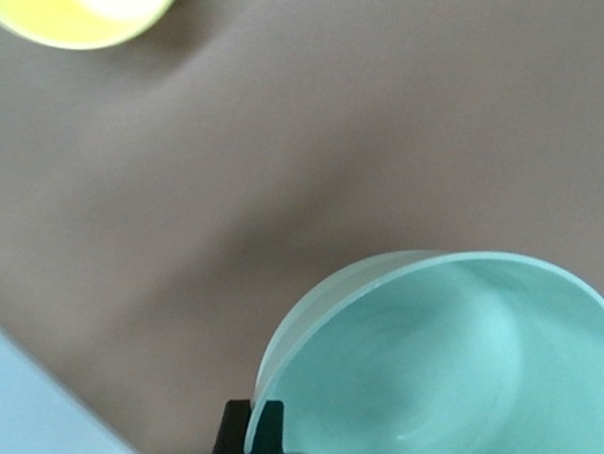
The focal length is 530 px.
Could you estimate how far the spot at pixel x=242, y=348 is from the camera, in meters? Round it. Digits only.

0.31

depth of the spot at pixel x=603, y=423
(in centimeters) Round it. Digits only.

16

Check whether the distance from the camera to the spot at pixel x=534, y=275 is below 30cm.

Yes.

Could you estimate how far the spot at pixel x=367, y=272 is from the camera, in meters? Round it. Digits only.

0.16

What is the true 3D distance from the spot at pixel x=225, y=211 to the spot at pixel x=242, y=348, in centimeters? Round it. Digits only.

9

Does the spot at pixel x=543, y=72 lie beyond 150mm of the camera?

Yes.

